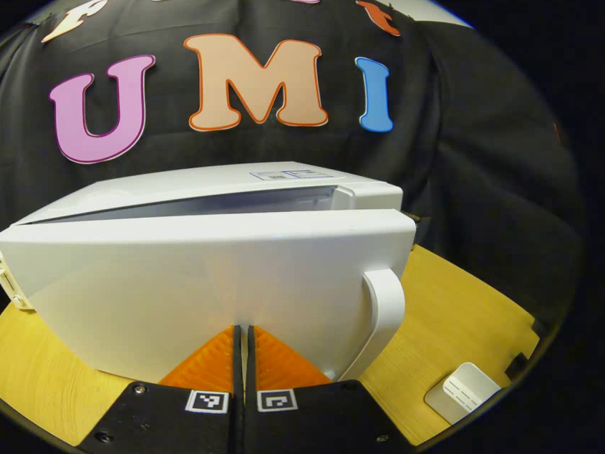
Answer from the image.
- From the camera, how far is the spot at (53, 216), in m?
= 0.103
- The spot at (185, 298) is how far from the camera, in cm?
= 11.1
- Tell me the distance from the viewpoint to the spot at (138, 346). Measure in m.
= 0.123
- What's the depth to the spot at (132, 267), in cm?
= 9.4
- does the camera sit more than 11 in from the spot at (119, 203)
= no
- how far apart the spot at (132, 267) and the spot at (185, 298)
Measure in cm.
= 3.6
